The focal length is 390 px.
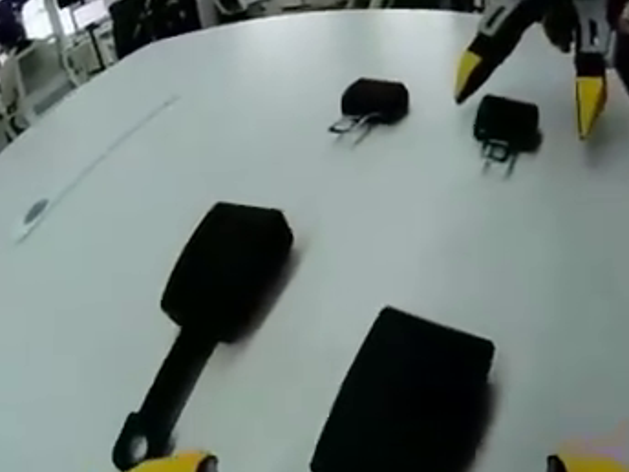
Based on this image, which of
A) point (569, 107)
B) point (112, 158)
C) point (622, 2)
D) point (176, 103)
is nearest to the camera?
point (622, 2)

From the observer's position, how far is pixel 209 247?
7.86 inches

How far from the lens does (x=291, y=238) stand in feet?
0.734

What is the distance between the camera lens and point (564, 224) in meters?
0.199

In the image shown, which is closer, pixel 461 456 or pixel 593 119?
pixel 461 456

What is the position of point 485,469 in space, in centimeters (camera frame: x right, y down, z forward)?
(6.4, 9.1, 12.0)

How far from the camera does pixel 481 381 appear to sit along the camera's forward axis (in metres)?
0.123

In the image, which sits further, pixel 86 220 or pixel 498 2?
pixel 86 220

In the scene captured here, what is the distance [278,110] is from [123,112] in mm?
291

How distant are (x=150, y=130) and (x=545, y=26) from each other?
429 millimetres

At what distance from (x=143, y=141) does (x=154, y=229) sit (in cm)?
17.8

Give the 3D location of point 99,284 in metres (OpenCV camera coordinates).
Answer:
(-0.155, 0.031, 0.245)

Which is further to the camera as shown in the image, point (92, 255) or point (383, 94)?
point (383, 94)

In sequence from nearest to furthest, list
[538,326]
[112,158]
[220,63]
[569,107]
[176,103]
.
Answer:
[538,326] < [569,107] < [112,158] < [176,103] < [220,63]

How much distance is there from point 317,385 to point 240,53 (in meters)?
0.565

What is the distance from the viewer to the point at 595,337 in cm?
14.5

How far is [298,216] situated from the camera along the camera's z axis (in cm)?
24.7

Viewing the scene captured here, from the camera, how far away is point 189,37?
82.9 cm

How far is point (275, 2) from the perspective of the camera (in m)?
3.808

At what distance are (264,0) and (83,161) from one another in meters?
3.971

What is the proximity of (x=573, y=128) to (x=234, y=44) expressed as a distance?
22.84 inches

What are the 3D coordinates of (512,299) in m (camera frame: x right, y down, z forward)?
(0.098, 0.031, 0.172)

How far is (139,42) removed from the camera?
2.207 metres
